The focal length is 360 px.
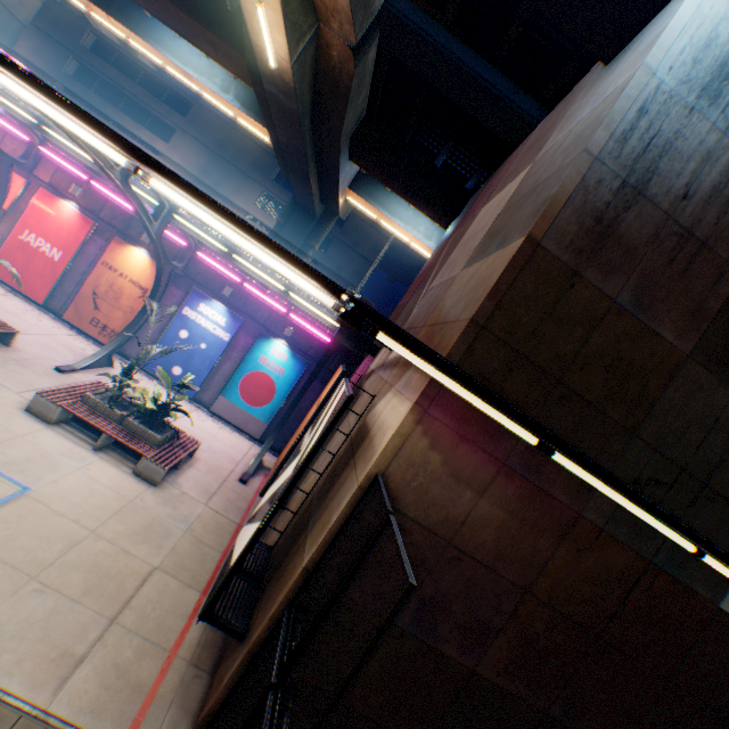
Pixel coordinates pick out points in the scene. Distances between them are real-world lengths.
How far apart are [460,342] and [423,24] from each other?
1337 cm

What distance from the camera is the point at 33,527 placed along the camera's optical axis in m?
6.91

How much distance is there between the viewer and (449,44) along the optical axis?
1262cm

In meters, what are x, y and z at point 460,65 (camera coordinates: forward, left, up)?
(12.72, -3.36, 10.43)

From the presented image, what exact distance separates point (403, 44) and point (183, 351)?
14.7m

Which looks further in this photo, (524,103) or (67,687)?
(524,103)

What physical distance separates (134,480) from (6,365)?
5.66m

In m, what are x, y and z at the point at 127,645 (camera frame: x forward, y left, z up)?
(6.05, 3.95, -4.66)

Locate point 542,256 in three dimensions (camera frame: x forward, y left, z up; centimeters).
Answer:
(545, -267, 161)

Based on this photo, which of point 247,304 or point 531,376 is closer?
point 531,376

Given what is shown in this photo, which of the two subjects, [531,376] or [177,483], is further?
[177,483]

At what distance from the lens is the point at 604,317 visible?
18.3ft

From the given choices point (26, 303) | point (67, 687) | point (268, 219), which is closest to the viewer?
point (67, 687)

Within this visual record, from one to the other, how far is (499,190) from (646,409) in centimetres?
727

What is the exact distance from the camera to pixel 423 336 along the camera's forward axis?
7.72m

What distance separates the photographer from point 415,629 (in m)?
5.70

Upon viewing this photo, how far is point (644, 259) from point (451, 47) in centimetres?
1181

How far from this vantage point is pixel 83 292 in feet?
52.7

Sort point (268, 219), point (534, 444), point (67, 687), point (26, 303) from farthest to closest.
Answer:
point (268, 219) → point (26, 303) → point (67, 687) → point (534, 444)

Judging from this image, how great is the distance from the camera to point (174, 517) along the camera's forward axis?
9438mm

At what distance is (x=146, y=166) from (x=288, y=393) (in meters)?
14.2

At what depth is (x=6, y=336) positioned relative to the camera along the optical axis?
11891mm

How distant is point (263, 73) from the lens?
12594mm
